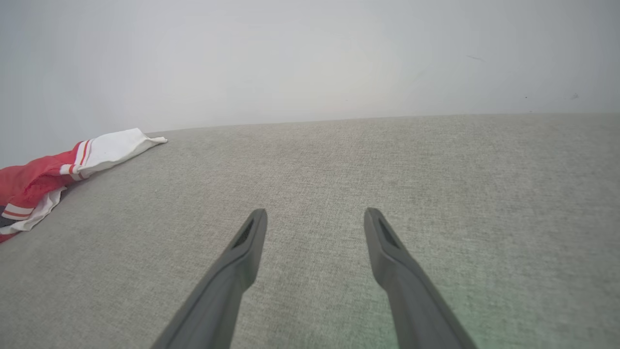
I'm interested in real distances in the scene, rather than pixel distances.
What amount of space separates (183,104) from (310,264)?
573 millimetres

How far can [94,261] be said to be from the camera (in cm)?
18.4

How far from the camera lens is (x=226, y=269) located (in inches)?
3.04

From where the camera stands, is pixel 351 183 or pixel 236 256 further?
pixel 351 183

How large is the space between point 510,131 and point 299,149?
0.20 meters

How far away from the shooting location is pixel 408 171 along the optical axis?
18.9cm

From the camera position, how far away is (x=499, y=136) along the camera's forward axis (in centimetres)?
20.8

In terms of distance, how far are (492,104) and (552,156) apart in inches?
10.49

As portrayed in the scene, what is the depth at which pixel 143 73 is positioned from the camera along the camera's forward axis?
0.56 metres

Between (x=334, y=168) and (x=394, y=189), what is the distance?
0.180 ft

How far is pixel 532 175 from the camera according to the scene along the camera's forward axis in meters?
0.16

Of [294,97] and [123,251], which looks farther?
[294,97]

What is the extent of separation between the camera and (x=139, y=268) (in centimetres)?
16.7

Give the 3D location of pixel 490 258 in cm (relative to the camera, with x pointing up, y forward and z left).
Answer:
(-4.3, 12.1, -9.3)

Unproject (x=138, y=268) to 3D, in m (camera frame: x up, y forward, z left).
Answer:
(-0.067, 0.167, 0.119)

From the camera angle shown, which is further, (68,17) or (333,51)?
(68,17)

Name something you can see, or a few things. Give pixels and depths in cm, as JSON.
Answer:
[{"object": "pale wall", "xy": [310, 57], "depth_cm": 42.7}]

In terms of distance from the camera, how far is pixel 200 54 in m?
0.48
